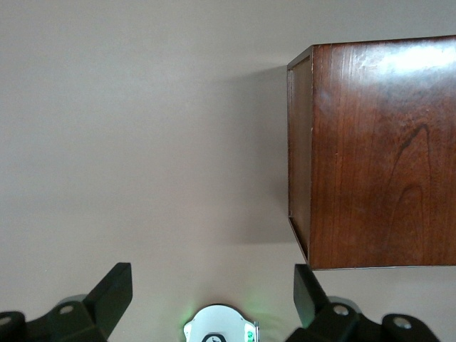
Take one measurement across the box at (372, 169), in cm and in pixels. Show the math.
True size ≈ 33.8 cm
Endpoints: (371, 42), (373, 266)
Apparent size = √((373 − 371)² + (266 − 42)²) = 224 px
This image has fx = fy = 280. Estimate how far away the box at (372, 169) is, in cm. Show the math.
Distance from the camera = focal length × true size / apparent size = 280 × 33.8 / 224 = 42.2 cm
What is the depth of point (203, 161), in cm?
63.1
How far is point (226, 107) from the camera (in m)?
0.600
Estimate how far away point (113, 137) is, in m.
0.625
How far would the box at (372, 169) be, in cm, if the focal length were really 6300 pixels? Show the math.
Distance from the camera = focal length × true size / apparent size = 6300 × 33.8 / 224 = 950.6 cm
